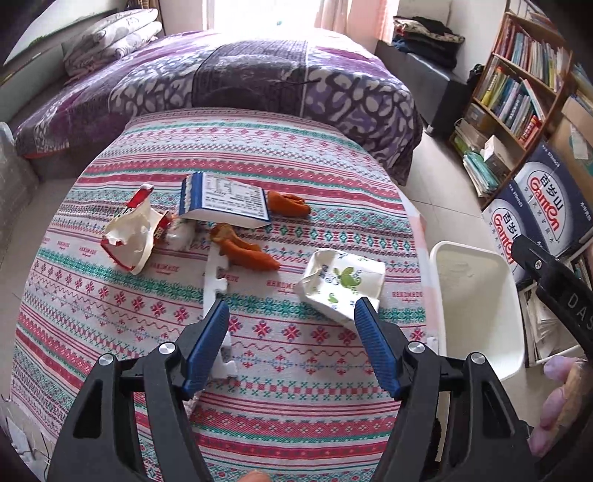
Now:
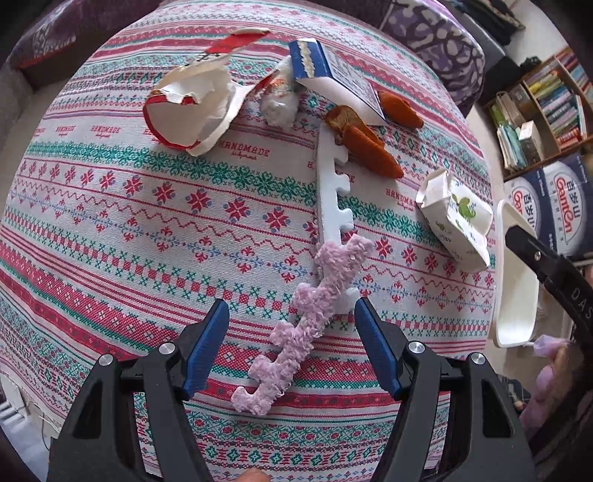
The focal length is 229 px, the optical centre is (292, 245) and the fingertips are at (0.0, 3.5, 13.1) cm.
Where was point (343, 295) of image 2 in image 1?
[220, 365]
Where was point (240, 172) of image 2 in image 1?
[160, 284]
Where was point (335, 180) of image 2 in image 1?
[215, 283]
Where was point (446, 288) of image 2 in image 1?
[345, 355]
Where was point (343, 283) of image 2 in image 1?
[221, 357]
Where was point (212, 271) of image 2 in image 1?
[145, 347]
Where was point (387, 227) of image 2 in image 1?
[265, 312]
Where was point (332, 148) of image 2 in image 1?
[217, 259]
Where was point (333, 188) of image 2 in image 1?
[212, 291]
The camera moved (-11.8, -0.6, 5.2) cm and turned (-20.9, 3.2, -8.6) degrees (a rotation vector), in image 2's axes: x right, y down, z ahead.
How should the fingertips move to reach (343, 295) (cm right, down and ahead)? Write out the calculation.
Same point in image 1: (220, 365)
Lens distortion: too large to triangulate
Depth by eye ≈ 14.5 cm
Right of the camera ≈ 3.4 cm
Down from the camera ≈ 3.2 cm
Offset = (right, down, depth) − fingertips = (3.4, 3.2, 14.5) − (0.0, 3.5, 13.1) = (3.4, -0.3, 1.4) cm
Would the fingertips close on that exact spot? maybe
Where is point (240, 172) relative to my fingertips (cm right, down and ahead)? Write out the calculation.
Same point in image 1: (160, 284)
Lens distortion: too large to triangulate
Depth by eye ≈ 15.5 cm
Right of the camera ≈ -3.7 cm
Down from the camera ≈ -5.3 cm
Offset = (right, down, depth) − fingertips = (-3.7, -5.3, 15.5) − (0.0, 3.5, 13.1) = (-3.7, -8.8, 2.4) cm
Would the fingertips close on that exact spot? no
